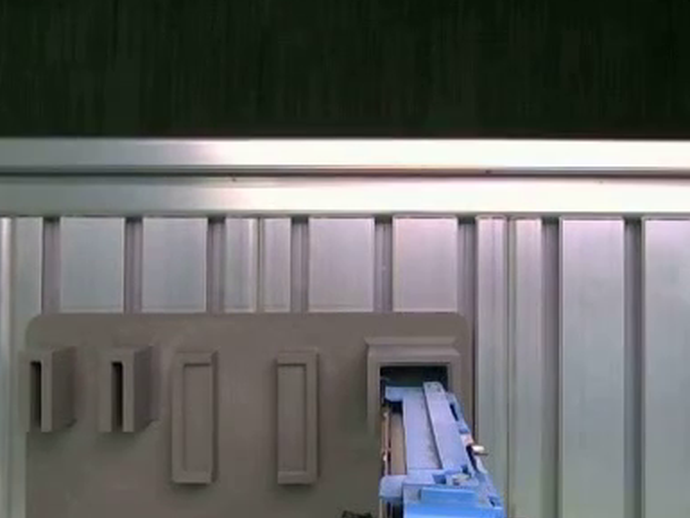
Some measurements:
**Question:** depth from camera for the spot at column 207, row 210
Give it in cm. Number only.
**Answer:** 34.0

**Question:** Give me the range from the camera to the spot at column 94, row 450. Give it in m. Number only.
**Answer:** 0.338

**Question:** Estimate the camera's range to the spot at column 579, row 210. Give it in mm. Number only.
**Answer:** 331

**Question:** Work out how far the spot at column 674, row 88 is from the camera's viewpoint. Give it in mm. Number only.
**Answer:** 1129

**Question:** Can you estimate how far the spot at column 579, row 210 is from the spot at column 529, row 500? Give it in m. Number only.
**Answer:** 0.140

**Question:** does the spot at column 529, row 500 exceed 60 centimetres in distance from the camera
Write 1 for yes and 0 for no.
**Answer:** 0

